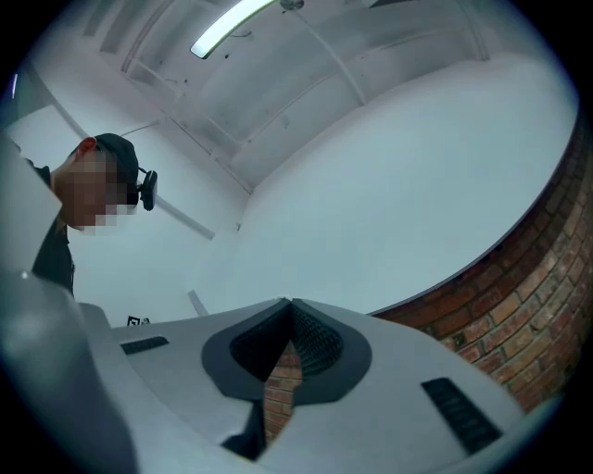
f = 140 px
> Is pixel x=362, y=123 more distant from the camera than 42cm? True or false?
true
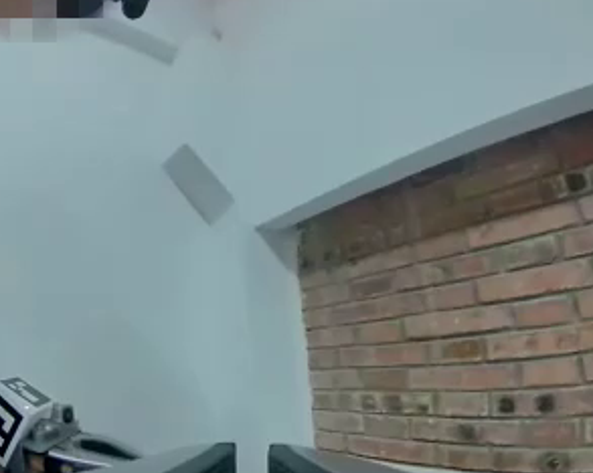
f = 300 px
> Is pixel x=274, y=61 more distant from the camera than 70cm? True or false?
true
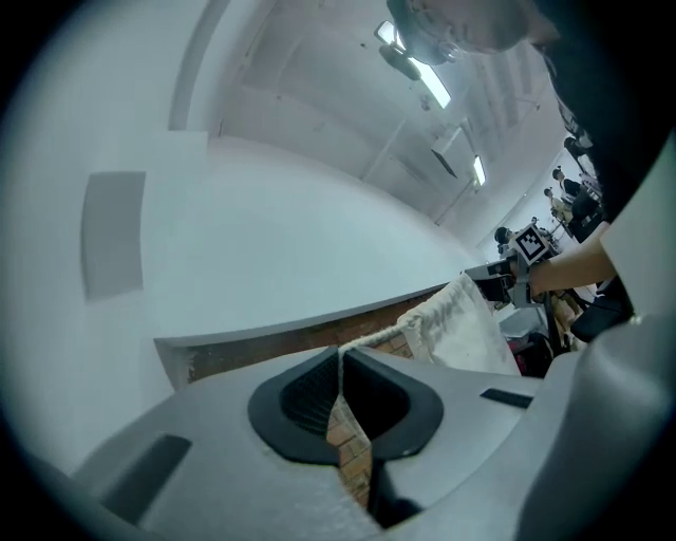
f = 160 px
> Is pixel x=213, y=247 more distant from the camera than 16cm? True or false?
true
